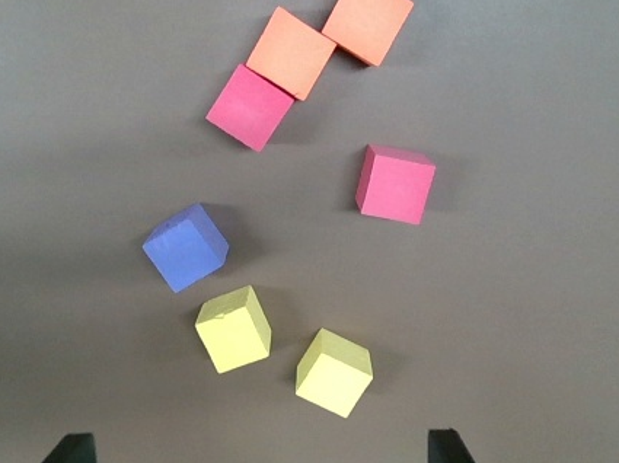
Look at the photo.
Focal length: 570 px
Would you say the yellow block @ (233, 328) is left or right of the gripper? Left.
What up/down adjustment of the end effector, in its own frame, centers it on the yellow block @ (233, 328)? Down 3.4 in.
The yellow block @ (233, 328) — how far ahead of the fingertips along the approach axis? ~16.4 in.
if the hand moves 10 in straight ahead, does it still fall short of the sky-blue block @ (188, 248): Yes.
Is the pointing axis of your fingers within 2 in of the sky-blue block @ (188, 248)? No.
